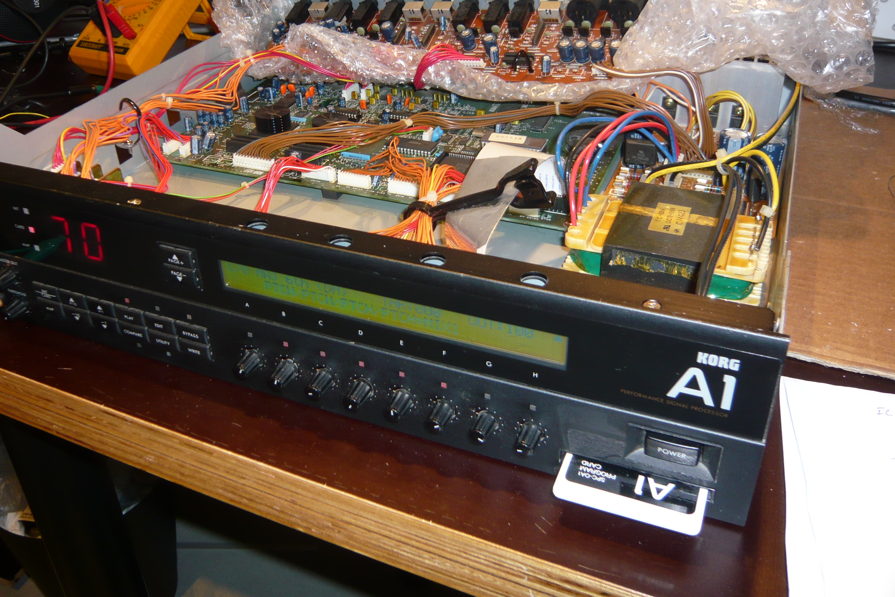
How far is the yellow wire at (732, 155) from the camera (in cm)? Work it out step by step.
Edges: (646, 182), (801, 88)
Actual span ≈ 9.8 cm
Apparent span = √((801 - 646)² + (182 - 88)²) = 181 px
Focal length ≈ 810 px
Depth = focal length × actual span / apparent span = 810 × 9.8 / 181 = 43.9 cm
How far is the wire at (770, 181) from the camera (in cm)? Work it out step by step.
Edges: (748, 146), (770, 217)
Actual span ≈ 3.6 cm
Apparent span = √((770 - 748)² + (217 - 146)²) = 74 px
Depth = focal length × actual span / apparent span = 810 × 3.6 / 74 = 39.4 cm
